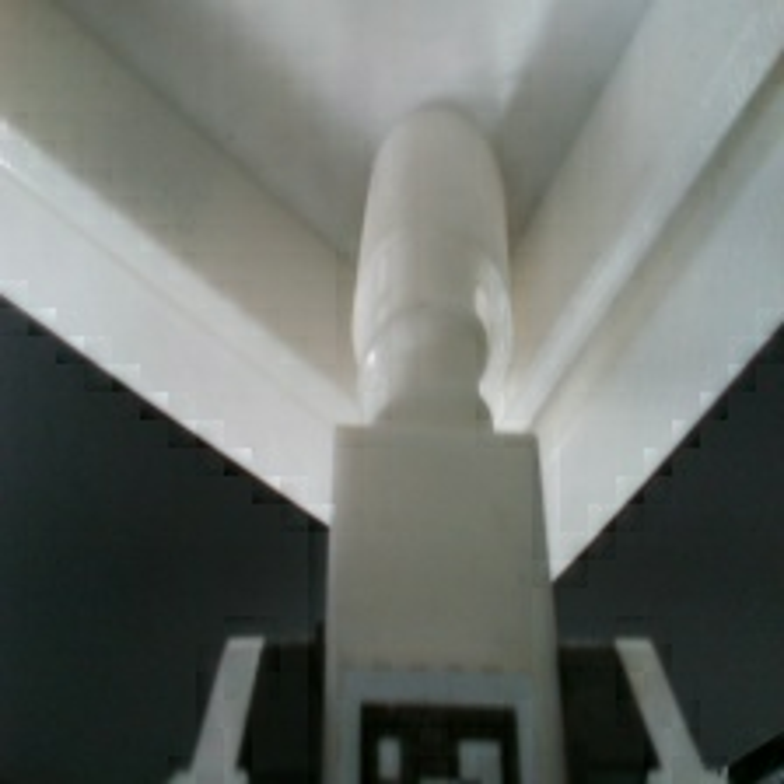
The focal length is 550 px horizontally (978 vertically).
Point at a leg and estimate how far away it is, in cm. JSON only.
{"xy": [439, 334], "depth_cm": 8.4}
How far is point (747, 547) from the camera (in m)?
0.18
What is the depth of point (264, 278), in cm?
12.1
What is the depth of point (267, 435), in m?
0.13
